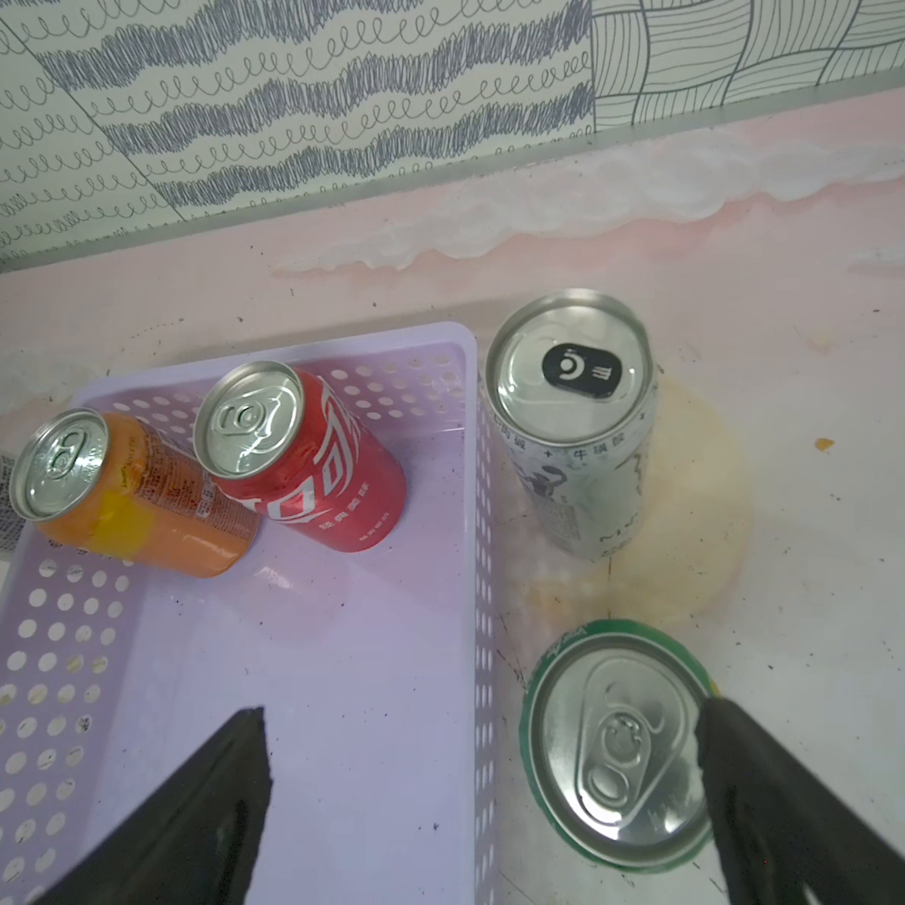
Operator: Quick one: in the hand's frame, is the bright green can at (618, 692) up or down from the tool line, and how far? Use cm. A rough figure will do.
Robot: down: 4 cm
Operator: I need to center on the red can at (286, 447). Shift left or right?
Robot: left
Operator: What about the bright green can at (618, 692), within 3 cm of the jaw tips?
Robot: no
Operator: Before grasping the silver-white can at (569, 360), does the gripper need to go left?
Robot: no
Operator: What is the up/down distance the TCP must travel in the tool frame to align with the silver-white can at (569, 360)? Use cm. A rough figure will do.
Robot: up: 4 cm
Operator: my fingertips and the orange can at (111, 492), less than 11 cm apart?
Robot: no
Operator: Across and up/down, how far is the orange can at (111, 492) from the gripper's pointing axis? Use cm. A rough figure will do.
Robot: left: 17 cm and down: 4 cm
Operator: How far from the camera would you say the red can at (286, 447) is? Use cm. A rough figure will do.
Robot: 21 cm
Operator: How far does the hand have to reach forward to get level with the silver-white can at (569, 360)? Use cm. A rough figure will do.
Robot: 9 cm
